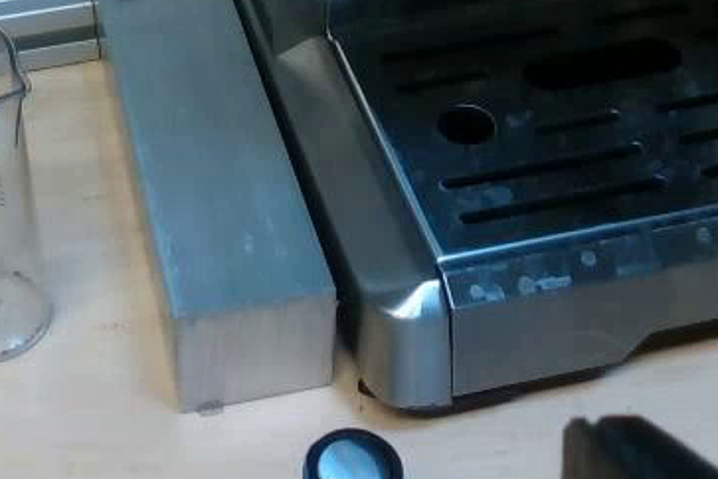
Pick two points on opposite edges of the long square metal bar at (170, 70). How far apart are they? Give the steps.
Physical size ≈ 5.0 cm
Opposite edges: (112, 83), (249, 53)
Apparent size = √((249 - 112)² + (83 - 53)²) = 140 px
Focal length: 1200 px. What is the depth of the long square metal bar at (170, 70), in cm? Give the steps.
Depth = focal length × physical size / apparent size = 1200 × 5.0 / 140 = 42.9 cm
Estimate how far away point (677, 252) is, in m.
0.360
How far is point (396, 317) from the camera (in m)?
0.352
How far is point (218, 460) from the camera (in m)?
0.378
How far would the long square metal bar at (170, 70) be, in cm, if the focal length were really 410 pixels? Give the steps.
Depth = focal length × physical size / apparent size = 410 × 5.0 / 140 = 14.6 cm
